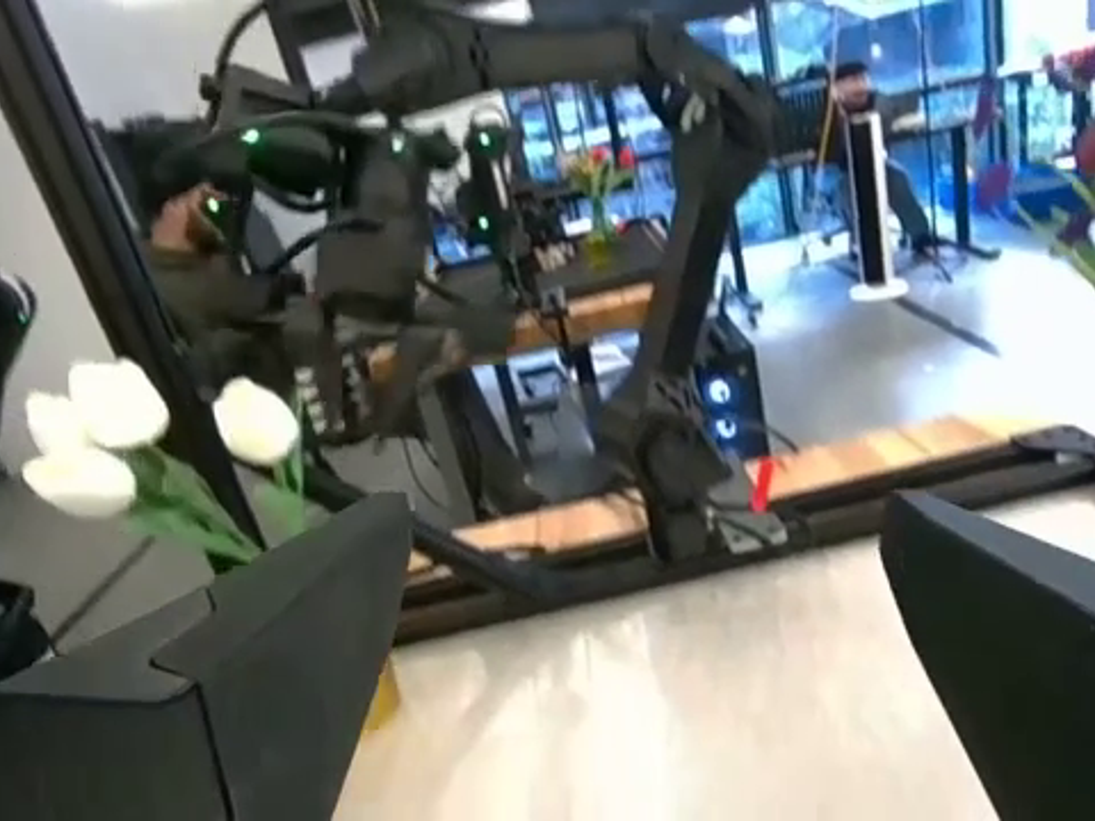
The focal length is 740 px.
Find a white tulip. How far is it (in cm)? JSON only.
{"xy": [256, 418], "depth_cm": 36.7}
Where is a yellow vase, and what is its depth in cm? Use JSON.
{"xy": [393, 708], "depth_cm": 56.9}
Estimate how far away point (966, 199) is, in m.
4.17
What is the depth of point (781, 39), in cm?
394.5
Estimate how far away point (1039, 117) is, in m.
4.03
